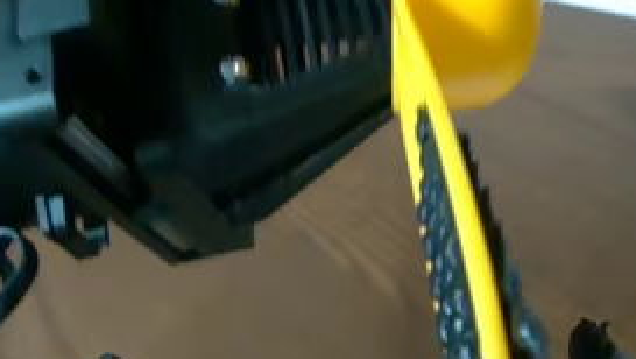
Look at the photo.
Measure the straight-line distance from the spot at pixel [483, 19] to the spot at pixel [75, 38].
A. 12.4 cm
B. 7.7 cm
B
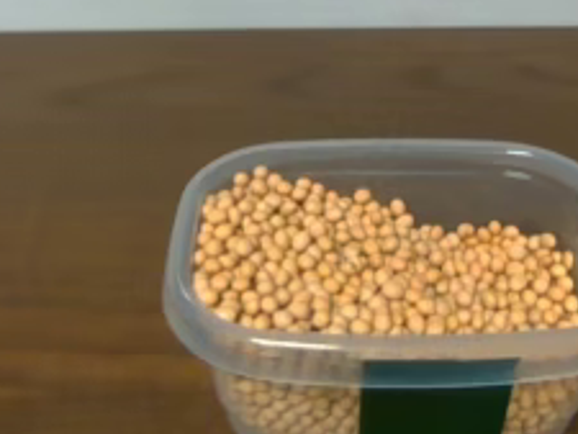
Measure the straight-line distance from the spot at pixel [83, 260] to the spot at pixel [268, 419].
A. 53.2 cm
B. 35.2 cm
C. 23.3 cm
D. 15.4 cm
D
